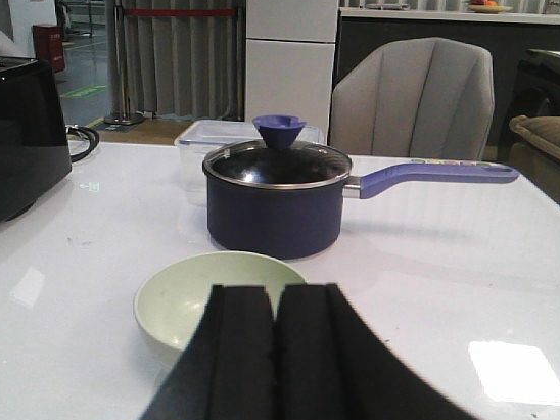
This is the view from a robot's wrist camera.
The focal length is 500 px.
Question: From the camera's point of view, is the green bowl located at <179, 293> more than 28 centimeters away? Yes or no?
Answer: Yes

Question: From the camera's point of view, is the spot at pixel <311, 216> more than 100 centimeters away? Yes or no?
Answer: No

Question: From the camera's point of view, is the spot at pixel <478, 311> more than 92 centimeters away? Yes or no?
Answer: No

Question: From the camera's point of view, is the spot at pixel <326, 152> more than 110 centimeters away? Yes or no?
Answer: No

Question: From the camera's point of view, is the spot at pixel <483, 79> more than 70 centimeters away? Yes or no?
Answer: Yes

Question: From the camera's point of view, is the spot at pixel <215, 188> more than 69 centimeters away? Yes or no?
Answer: No

